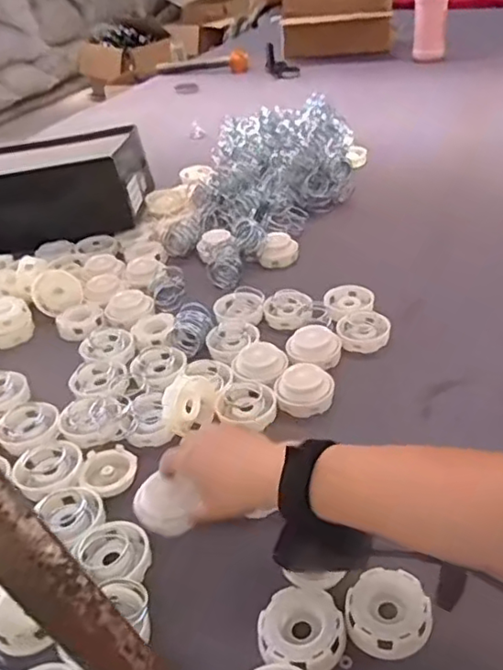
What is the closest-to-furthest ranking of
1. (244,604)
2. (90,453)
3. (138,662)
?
(138,662) → (244,604) → (90,453)

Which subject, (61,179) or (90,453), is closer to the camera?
(90,453)

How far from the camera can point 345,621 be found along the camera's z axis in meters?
0.423

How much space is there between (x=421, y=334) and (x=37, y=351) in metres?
0.534

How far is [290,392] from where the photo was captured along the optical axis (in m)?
0.639

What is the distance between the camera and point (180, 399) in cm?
63.7

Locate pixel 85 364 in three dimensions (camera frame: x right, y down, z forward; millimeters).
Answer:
(-204, 41, 759)

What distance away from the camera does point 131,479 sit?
23.20 inches

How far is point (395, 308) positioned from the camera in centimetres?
78.9

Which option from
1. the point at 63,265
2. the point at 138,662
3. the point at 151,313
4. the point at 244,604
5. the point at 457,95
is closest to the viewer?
the point at 138,662

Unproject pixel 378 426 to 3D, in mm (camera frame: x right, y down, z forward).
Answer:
(140, 102, 624)

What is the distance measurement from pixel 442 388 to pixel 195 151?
112.8 centimetres

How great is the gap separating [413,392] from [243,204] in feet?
1.752

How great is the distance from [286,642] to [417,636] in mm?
95

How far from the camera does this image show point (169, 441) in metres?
0.646

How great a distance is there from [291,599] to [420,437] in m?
0.250

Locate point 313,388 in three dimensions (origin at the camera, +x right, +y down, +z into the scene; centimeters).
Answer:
(6.9, 6.1, 63.6)

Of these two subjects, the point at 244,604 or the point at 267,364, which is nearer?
the point at 244,604

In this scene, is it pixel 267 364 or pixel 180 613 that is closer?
pixel 180 613

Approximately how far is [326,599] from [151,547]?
0.169 meters

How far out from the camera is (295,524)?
0.410 m

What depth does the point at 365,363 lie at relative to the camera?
27.94 inches

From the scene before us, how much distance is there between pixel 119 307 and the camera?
33.13 inches
